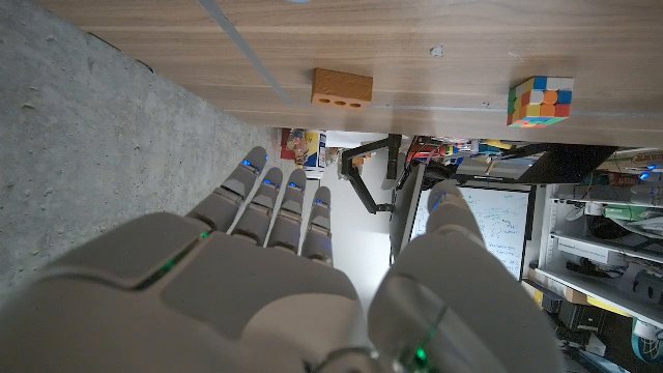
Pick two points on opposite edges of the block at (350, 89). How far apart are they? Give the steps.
True size ~ 10.1 cm
Opposite edges: (312, 86), (372, 92)
Size in the image = sqrt((372 - 312)**2 + (92 - 86)**2) = 60 px
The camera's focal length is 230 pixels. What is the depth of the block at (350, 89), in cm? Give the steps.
Depth = focal length * true size / size in the image = 230 * 10.1 / 60 = 38.7 cm
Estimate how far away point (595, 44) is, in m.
0.263
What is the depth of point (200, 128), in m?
0.585
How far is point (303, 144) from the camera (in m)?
1.086
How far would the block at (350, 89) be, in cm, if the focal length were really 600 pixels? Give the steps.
Depth = focal length * true size / size in the image = 600 * 10.1 / 60 = 101.0 cm
